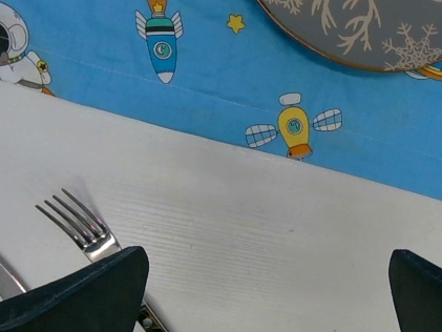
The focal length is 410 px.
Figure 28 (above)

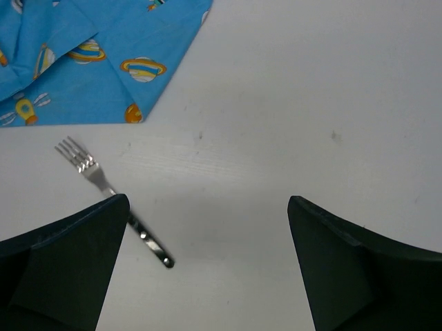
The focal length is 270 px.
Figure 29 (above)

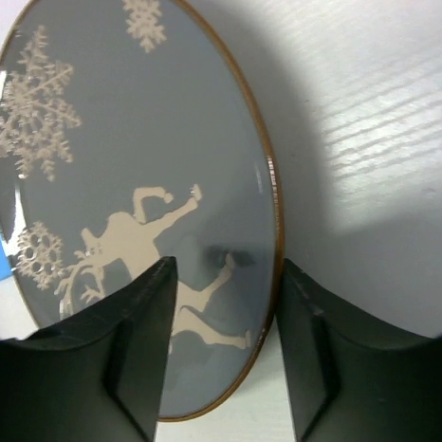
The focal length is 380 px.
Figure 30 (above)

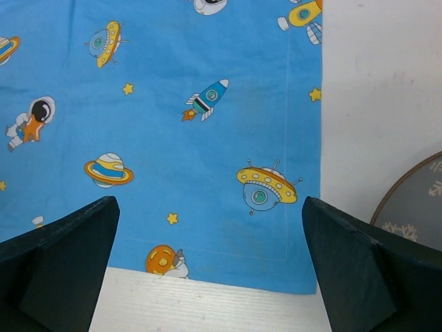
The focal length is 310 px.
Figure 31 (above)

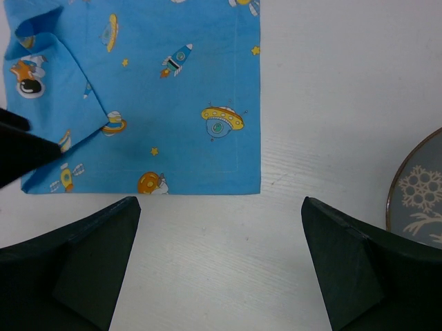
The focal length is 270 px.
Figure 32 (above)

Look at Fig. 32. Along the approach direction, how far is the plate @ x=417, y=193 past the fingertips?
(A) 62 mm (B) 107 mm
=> (A) 62 mm
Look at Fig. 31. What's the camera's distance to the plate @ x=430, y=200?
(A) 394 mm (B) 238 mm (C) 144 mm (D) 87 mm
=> (B) 238 mm
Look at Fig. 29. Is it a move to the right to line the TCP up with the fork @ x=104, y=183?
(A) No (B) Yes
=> (A) No
